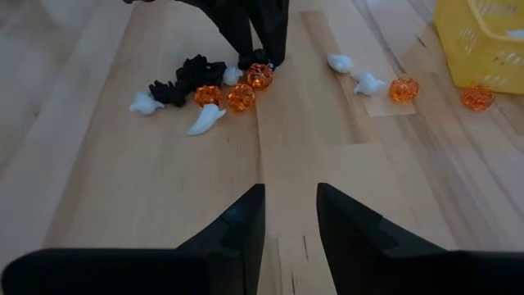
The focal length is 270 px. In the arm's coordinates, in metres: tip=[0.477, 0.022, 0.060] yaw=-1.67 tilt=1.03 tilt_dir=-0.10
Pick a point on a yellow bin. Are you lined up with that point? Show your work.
Yellow bin: at (473, 21)
Where the gripper would land if it went straight down: (282, 245)
Offset right in the image ~ 0.155 m
Offset up in the image ~ 0.157 m
Image right, in the arm's axes = (cos(yaw), sin(yaw)) = (cos(-1.67), sin(-1.67)) = (-0.099, -0.995)
Image up, in the arm's axes = (-sin(yaw), cos(yaw)) = (0.995, -0.099)
Move = offset right * image right + offset up * image up = 0.155 * (-0.099, -0.995) + 0.157 * (0.995, -0.099) = (0.141, -0.170) m
Goal = tip + move = (0.477, 0.022) + (0.141, -0.170) = (0.618, -0.148) m
Distance to move = sqrt(0.141**2 + (-0.170)**2) = 0.221 m
Lined up (within 0.02 m)? 0.221 >= 0.02, so no
